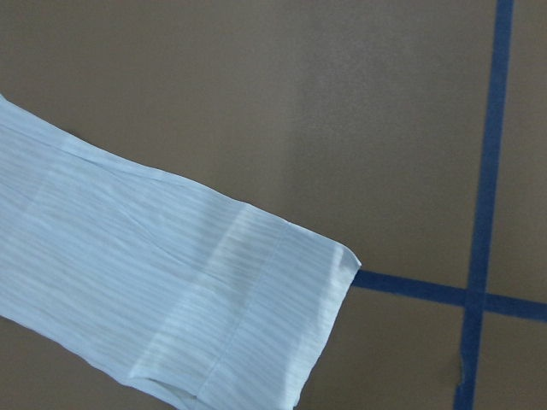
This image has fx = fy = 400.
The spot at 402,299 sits 22 cm from the camera.
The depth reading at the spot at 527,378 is 21 cm.
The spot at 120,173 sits 25 cm from the camera.
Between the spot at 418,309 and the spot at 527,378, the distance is 7 cm.
